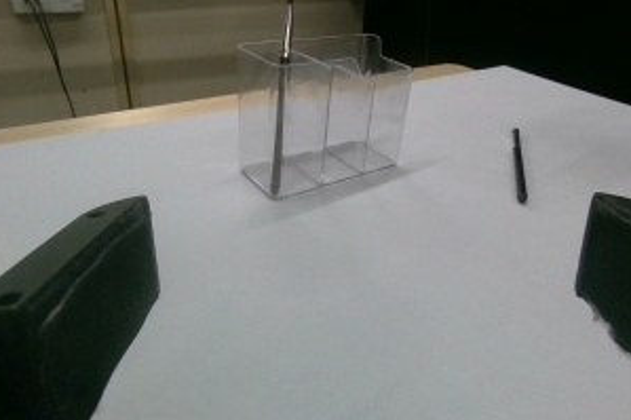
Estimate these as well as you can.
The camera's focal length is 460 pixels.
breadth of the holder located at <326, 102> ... 13.3 cm
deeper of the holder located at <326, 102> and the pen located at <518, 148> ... the pen
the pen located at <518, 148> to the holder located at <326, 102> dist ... 22.4 cm
